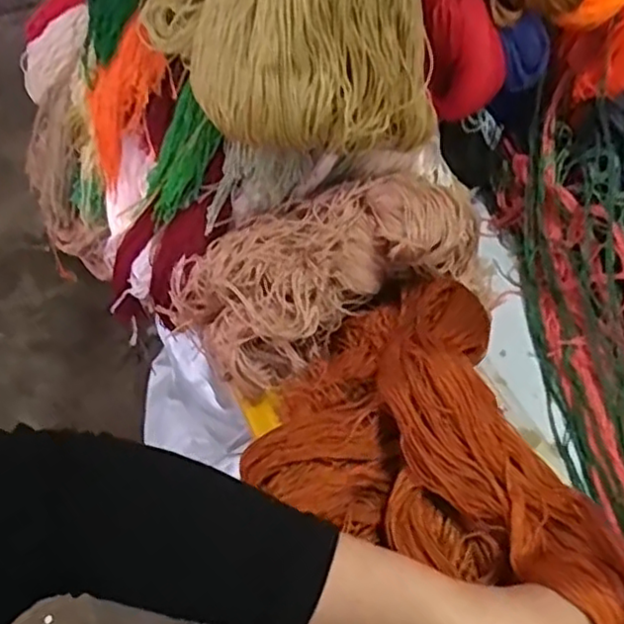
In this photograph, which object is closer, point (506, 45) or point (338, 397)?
point (338, 397)

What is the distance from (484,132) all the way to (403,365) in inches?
8.57

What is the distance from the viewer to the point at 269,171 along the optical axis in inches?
19.64

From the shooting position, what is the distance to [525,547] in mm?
375

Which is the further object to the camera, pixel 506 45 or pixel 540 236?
pixel 540 236

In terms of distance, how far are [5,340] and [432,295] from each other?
3.789 feet

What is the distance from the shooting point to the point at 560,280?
0.55 metres

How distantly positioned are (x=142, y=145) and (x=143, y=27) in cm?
8.7

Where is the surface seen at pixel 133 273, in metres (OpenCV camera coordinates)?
(-0.141, -0.029, 0.534)

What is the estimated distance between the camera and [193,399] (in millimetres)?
790

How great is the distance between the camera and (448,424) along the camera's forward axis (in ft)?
1.35

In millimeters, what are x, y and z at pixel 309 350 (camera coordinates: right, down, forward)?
(-3, 30, 507)

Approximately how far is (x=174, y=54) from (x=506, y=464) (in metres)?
0.34

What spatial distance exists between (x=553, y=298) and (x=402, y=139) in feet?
0.58

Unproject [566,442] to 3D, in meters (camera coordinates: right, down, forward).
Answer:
(0.178, 0.093, 0.476)

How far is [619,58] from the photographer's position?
1.865 ft

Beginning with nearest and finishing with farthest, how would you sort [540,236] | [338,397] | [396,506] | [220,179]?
[396,506], [338,397], [220,179], [540,236]

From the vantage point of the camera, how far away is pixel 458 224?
506mm

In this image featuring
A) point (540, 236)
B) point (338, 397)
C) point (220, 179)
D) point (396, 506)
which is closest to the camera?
point (396, 506)

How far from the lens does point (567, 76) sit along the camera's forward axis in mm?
593

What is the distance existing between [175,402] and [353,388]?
1.954 feet

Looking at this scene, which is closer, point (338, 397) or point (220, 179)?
point (338, 397)

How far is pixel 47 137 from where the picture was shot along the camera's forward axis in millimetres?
629
